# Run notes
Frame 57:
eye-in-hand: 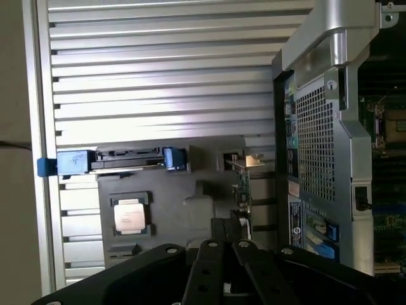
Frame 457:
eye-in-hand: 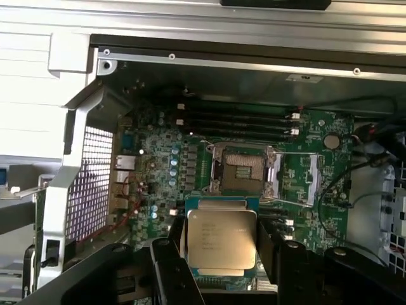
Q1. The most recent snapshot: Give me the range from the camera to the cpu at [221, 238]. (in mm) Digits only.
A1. 135

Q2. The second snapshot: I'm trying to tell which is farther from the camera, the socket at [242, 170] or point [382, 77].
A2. socket at [242, 170]

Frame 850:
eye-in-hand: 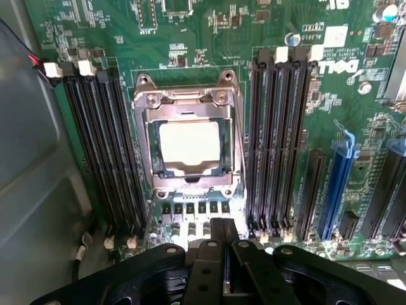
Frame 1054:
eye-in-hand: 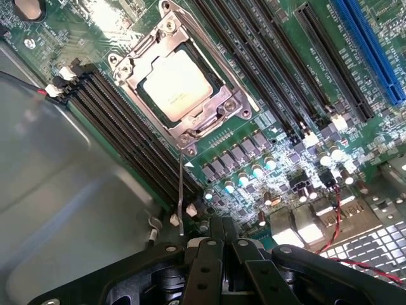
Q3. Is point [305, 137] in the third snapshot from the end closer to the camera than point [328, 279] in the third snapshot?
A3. No.

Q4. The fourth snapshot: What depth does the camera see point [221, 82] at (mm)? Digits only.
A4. 183

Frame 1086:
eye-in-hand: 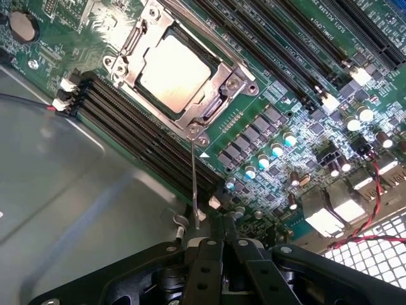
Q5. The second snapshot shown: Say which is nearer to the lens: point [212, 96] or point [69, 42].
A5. point [69, 42]

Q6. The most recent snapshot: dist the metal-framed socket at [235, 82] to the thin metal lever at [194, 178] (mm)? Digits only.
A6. 89

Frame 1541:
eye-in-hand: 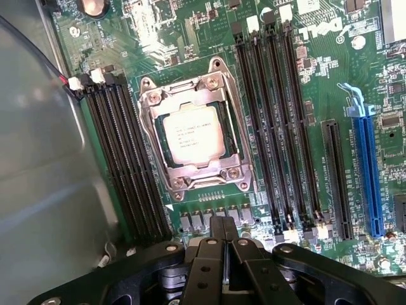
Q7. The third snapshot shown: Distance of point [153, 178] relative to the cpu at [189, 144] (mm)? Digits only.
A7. 45

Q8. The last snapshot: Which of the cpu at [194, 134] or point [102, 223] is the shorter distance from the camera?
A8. cpu at [194, 134]

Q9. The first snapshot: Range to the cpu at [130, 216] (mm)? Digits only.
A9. 341

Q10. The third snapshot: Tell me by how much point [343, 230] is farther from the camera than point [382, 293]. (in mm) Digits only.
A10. 158

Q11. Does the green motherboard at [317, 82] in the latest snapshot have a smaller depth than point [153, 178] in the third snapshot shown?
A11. Yes.

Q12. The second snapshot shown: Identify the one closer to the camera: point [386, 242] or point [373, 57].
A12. point [373, 57]

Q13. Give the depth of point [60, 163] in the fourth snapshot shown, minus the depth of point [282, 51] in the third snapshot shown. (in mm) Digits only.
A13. 44

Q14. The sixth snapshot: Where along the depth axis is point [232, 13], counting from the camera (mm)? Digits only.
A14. 173

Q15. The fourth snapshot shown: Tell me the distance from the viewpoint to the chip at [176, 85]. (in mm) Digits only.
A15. 187

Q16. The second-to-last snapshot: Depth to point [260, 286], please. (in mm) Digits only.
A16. 74

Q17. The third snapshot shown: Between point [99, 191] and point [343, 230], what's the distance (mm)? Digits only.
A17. 223

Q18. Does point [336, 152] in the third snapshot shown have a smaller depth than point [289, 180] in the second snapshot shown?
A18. Yes.

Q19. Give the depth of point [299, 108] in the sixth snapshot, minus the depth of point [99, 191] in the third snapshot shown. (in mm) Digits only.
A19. -35

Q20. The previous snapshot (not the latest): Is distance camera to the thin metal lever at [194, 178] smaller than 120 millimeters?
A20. No.

